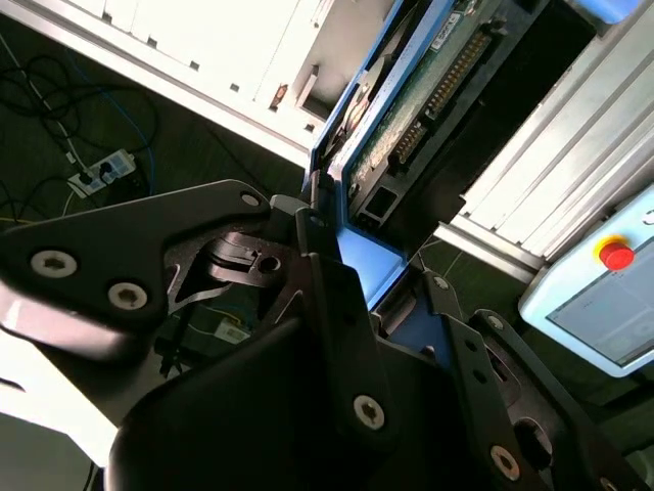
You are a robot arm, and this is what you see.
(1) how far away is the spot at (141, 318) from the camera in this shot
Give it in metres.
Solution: 0.066 metres.
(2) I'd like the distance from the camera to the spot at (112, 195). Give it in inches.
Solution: 52.8 inches.
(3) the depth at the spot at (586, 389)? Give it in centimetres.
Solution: 188.4 centimetres.
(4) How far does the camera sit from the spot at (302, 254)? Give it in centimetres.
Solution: 10.1 centimetres.
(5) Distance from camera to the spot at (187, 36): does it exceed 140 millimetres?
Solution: Yes.
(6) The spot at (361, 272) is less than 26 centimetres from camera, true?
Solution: Yes.
